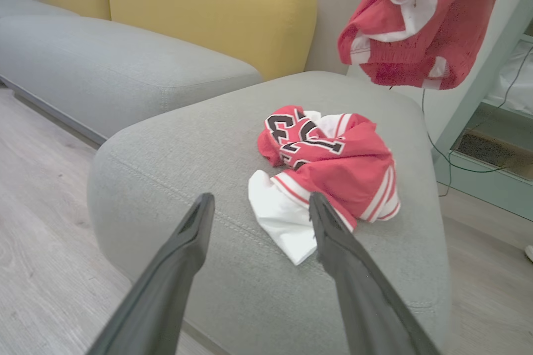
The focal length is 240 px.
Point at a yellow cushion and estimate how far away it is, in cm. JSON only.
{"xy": [257, 30], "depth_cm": 98.4}
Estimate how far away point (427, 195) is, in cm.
38.3
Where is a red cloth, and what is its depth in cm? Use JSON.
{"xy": [332, 150], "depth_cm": 25.3}
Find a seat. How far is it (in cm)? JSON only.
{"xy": [264, 310], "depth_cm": 27.9}
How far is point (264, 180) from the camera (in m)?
0.296
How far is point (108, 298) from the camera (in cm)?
49.3
